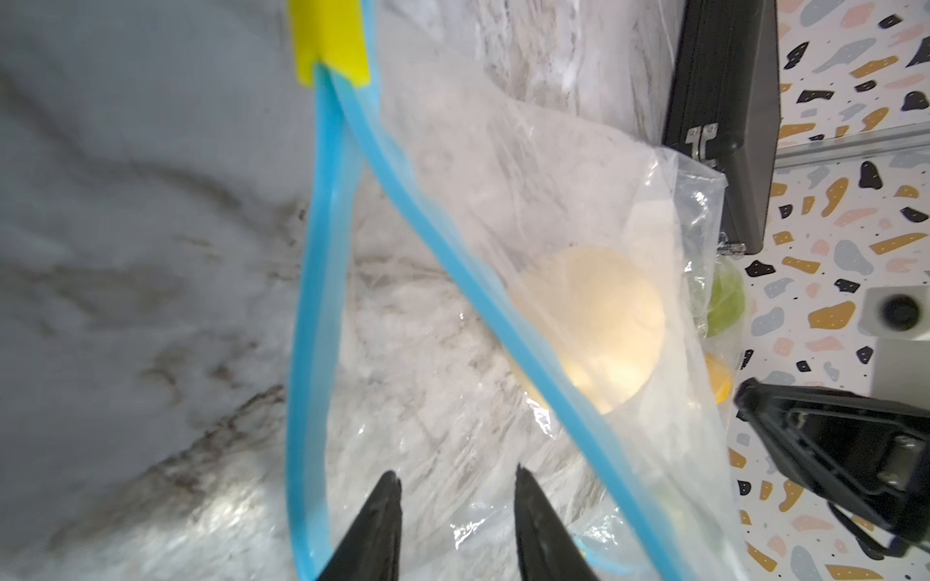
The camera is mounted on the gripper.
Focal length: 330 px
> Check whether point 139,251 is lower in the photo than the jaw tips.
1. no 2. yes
1. no
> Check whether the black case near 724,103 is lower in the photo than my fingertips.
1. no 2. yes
1. no
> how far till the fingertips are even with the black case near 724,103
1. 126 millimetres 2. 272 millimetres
2. 272 millimetres
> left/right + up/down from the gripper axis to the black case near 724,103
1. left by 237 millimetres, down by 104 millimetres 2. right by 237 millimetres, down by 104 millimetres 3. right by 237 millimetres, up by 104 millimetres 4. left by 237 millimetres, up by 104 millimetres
3. right by 237 millimetres, up by 104 millimetres
